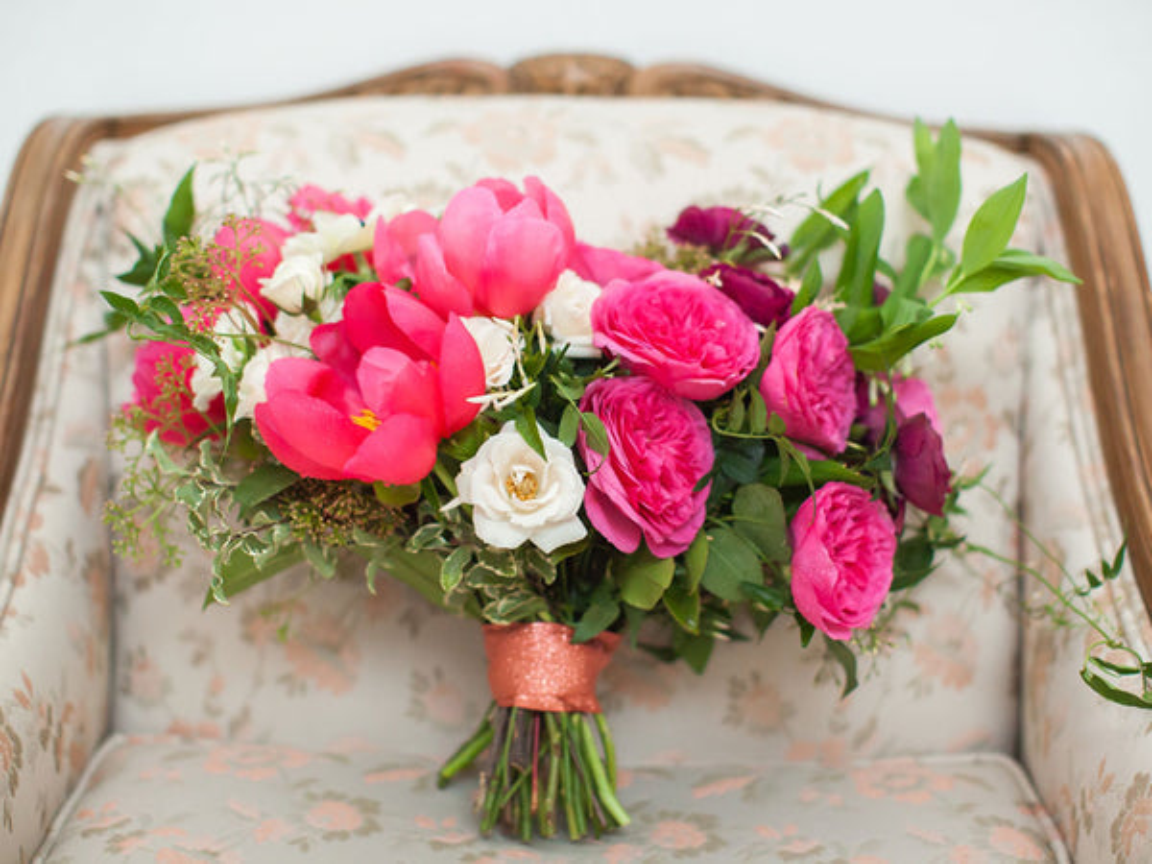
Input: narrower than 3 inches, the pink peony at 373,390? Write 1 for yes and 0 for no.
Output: 0
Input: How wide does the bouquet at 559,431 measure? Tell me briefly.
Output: I'd estimate 16.5 inches.
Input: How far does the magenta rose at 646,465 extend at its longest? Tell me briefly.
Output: close to 3.6 inches
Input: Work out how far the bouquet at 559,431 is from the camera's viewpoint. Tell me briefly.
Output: 28.9 inches or so.
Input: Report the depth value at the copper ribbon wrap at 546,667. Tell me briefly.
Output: About 31.8 inches from the camera.
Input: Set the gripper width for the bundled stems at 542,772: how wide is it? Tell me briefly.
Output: Roughly 3.6 inches.
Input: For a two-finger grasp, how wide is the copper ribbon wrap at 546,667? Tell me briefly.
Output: About 2.4 inches, judging by the image.
